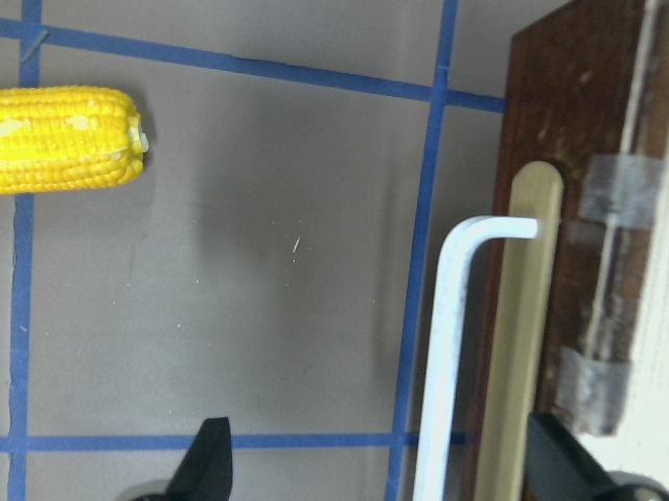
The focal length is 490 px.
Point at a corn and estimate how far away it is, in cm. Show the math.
Position in the image: (68, 138)
Edge pixels: (70, 87), (75, 188)
Apparent size = √((75 − 70)² + (188 − 87)²) = 101 px
Actual size ≈ 5.5 cm
Distance from the camera = focal length × actual size ÷ apparent size = 490 × 5.5 ÷ 101 = 26.7 cm
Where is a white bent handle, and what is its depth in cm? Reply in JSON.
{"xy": [473, 232], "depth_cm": 20.6}
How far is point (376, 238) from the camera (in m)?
0.331
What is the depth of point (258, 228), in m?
0.312
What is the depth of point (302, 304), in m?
0.328
